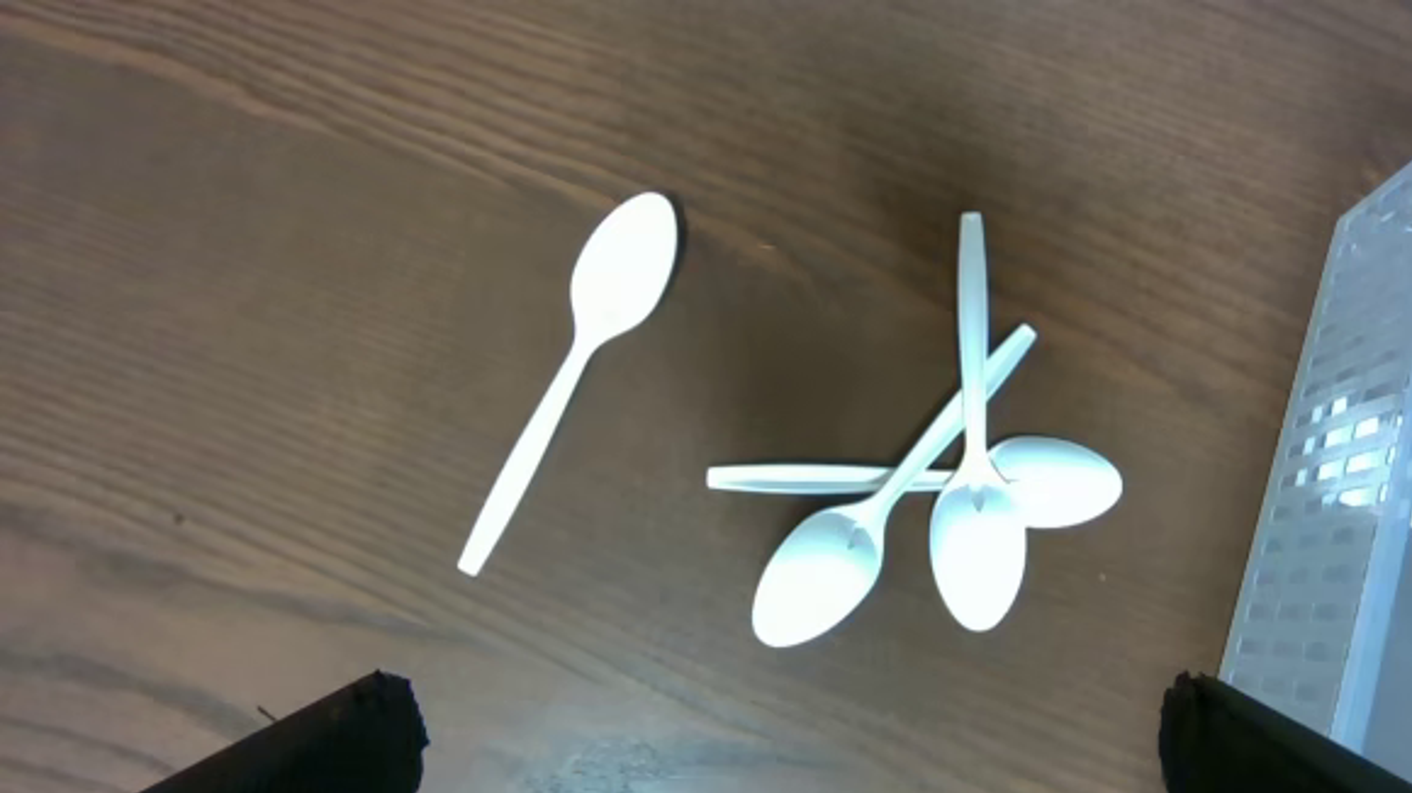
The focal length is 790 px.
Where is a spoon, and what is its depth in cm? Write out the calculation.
Pixel: (622, 268)
Endpoints: (470, 576), (660, 195)
Apparent span = √((660 - 470)² + (576 - 195)²) = 426 px
Real span ≈ 17.1 cm
Depth = focal length · real span / apparent span = 790 · 17.1 / 426 = 31.7 cm
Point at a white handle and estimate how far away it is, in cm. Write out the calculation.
Pixel: (514, 477)
Endpoints: (467, 572), (582, 343)
Apparent span = √((582 - 467)² + (572 - 343)²) = 256 px
Real span ≈ 10.2 cm
Depth = focal length · real span / apparent span = 790 · 10.2 / 256 = 31.5 cm
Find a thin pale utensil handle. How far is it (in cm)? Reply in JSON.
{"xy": [1011, 351], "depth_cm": 33.0}
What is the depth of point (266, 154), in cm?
34.0
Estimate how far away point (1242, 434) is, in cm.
33.0
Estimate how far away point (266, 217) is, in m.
0.334
